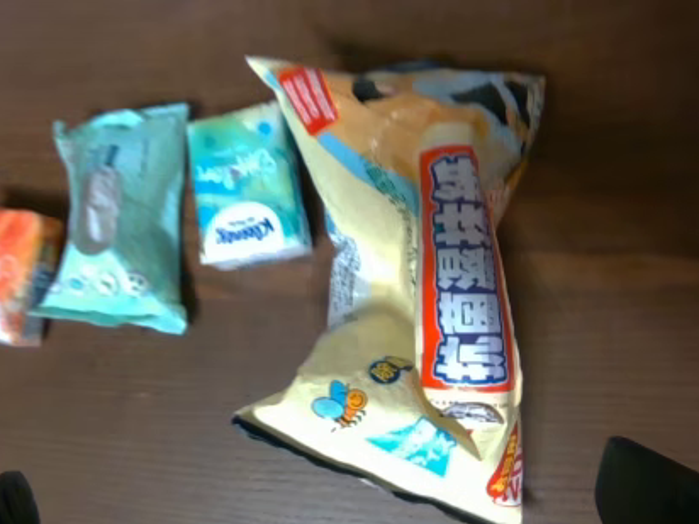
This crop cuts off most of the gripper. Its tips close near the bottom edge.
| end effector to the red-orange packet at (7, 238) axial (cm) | 21 |
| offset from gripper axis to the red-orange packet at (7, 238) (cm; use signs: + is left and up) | +16, -2 |
